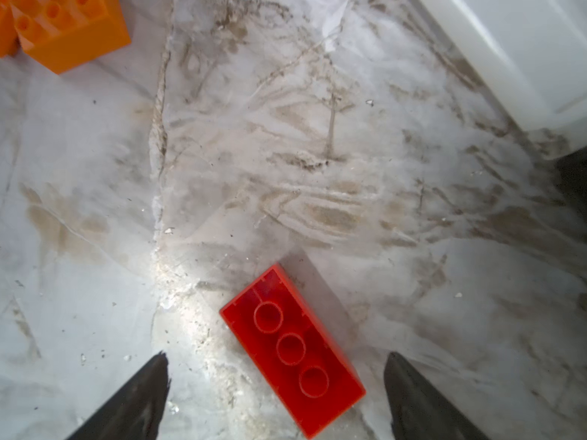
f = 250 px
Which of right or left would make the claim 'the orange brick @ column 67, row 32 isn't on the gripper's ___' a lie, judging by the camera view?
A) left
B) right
A
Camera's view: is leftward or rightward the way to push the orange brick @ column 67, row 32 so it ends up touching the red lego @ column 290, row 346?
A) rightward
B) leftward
A
